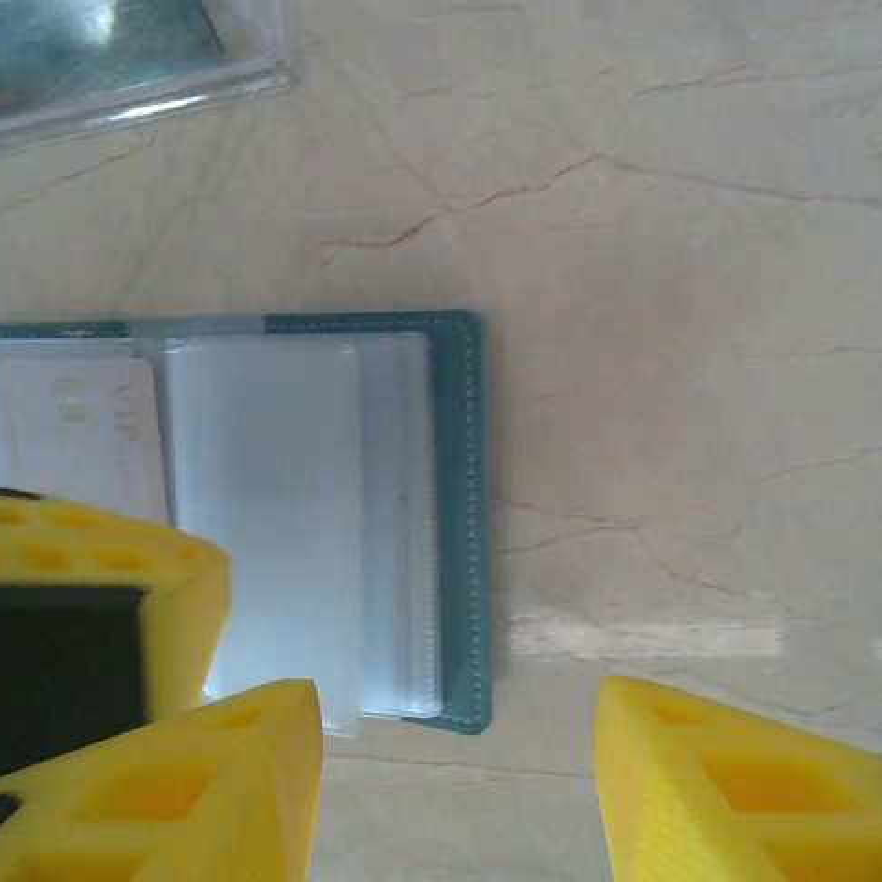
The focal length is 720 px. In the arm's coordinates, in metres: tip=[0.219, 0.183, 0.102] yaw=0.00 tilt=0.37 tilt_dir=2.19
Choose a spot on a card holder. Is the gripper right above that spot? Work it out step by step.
Card holder: pixel (315, 441)
Going straight down, the gripper lands at: (533, 527)
Error right in the image ≈ -0.050 m
Error up in the image ≈ 0.024 m
Image right, in the arm's axes = (cos(yaw), sin(yaw)) = (cos(0.00), sin(0.00)) = (1.000, 0.000)
Image up, in the arm's axes = (-sin(yaw), cos(yaw)) = (0.000, 1.000)
Move = error right × image right + error up × image up = -0.050 × (1.000, 0.000) + 0.024 × (0.000, 1.000) = (-0.050, 0.024) m
Target = tip + move = (0.219, 0.183) + (-0.050, 0.024) = (0.169, 0.207) m
Length of the move = √((-0.050)² + 0.024²) = 0.055 m
Lined up (within 0.02 m)? 0.055 ≥ 0.02, so no
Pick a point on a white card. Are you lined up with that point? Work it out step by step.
White card: pixel (74, 432)
Going straight down, the gripper lands at: (533, 527)
Error right in the image ≈ -0.124 m
Error up in the image ≈ 0.024 m
Image right, in the arm's axes = (cos(yaw), sin(yaw)) = (cos(0.00), sin(0.00)) = (1.000, 0.000)
Image up, in the arm's axes = (-sin(yaw), cos(yaw)) = (0.000, 1.000)
Move = error right × image right + error up × image up = -0.124 × (1.000, 0.000) + 0.024 × (0.000, 1.000) = (-0.124, 0.024) m
Target = tip + move = (0.219, 0.183) + (-0.124, 0.024) = (0.095, 0.207) m
Length of the move = √((-0.124)² + 0.024²) = 0.126 m
Lined up (within 0.02 m)? 0.126 ≥ 0.02, so no
